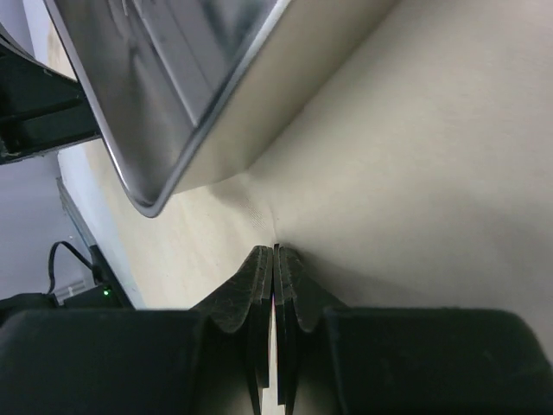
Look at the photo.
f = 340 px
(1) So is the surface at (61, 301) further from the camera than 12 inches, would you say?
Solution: yes
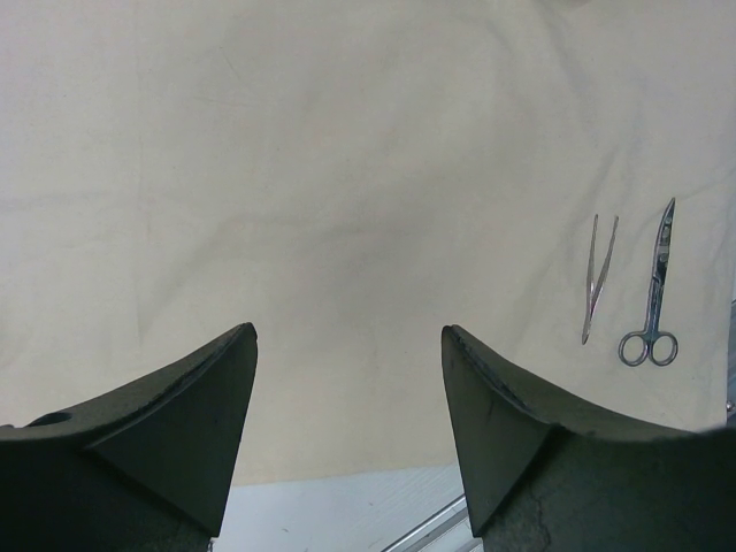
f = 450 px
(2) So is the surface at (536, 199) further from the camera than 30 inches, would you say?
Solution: no
